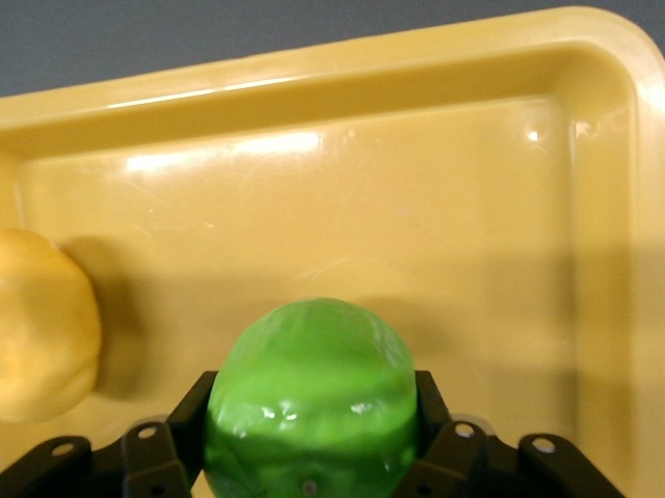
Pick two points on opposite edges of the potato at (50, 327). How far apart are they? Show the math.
Actual size ≈ 8.2 cm
Opposite edges: (50, 242), (50, 417)
Size in the image = 417 - 242 = 175 px
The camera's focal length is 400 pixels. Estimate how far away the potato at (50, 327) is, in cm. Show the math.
Distance from the camera = focal length * actual size / size in the image = 400 * 8.2 / 175 = 18.7 cm
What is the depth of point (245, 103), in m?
0.174
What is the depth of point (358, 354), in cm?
12.6
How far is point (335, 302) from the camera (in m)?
0.150
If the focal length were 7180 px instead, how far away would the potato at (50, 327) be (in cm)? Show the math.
Distance from the camera = focal length * actual size / size in the image = 7180 * 8.2 / 175 = 336.4 cm
